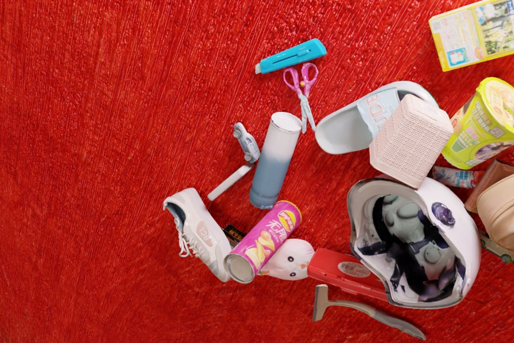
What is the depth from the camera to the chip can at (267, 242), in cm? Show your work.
Opposite edges: (293, 203), (231, 277)
Actual size across the view ≈ 19.8 cm
Size in the image = √((293 - 231)² + (277 - 203)²) = 97 px
Focal length ≈ 530 px
Depth = focal length × actual size / size in the image = 530 × 19.8 / 97 = 108.2 cm
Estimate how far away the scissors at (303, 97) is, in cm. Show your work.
Opposite edges: (292, 67), (314, 131)
Actual size across the view ≈ 12.8 cm
Size in the image = √((314 - 292)² + (131 - 67)²) = 68 px
Depth = focal length × actual size / size in the image = 530 × 12.8 / 68 = 99.8 cm
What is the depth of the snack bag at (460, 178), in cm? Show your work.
Opposite edges: (429, 174), (479, 180)
Actual size across the view ≈ 8.7 cm
Size in the image = √((479 - 429)² + (180 - 174)²) = 50 px
Depth = focal length × actual size / size in the image = 530 × 8.7 / 50 = 92.2 cm
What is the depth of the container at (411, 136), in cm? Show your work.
Opposite edges: (431, 103), (388, 175)
Actual size across the view ≈ 13.3 cm
Size in the image = √((431 - 388)² + (175 - 103)²) = 84 px
Depth = focal length × actual size / size in the image = 530 × 13.3 / 84 = 83.9 cm
